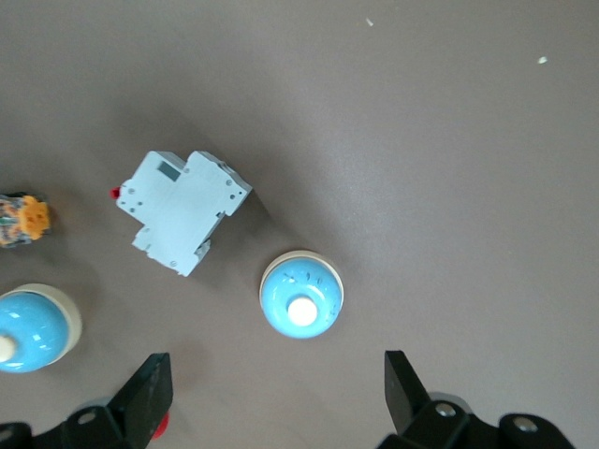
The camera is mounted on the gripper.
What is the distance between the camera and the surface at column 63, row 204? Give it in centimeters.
27cm

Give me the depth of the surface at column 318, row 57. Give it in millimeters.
255mm

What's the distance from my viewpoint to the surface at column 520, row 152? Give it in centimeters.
27cm

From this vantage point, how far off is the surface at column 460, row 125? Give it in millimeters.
265mm

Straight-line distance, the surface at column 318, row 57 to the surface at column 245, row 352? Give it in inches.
9in

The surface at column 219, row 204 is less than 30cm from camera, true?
yes

